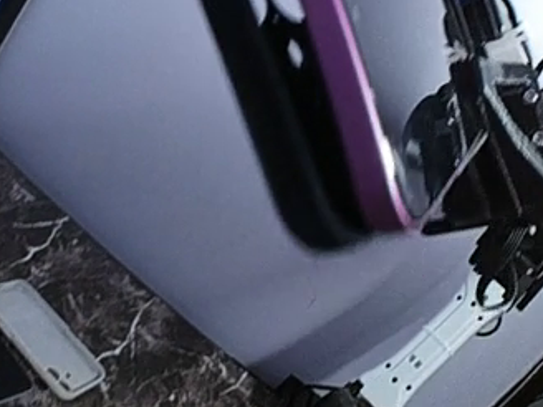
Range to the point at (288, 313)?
84.0 cm.
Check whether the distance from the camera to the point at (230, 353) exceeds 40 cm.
Yes.
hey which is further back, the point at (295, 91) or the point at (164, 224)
The point at (164, 224).
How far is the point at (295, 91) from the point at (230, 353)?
81.4 cm.
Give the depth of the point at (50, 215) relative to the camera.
76.9 cm.
